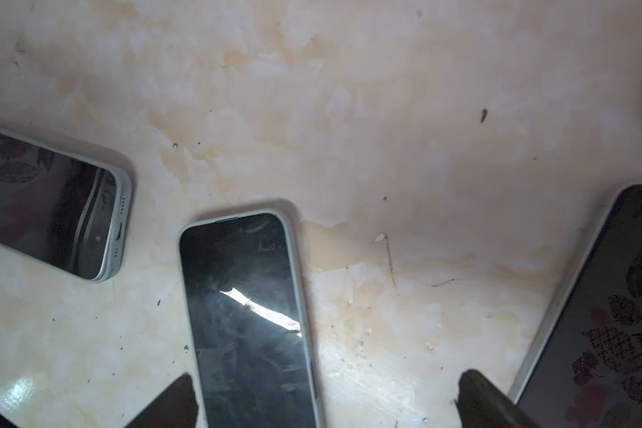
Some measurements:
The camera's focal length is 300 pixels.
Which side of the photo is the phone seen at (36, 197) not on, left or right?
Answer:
Right
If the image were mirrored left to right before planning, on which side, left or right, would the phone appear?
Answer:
Right
